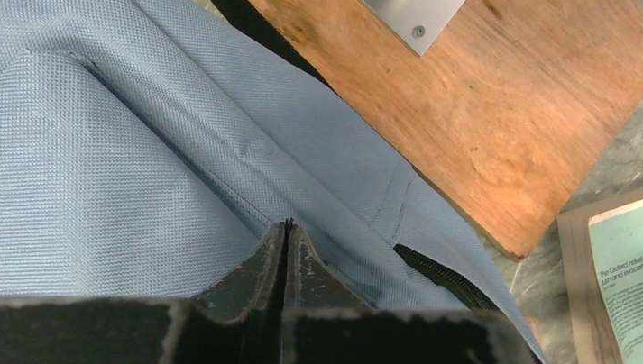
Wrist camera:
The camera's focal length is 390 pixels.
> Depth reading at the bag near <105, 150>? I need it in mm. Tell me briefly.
It's 138 mm away.
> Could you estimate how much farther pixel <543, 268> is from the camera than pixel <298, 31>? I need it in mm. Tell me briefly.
Pixel <543, 268> is 76 mm farther back.
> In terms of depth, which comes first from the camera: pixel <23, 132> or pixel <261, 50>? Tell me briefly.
Pixel <23, 132> is closer to the camera.
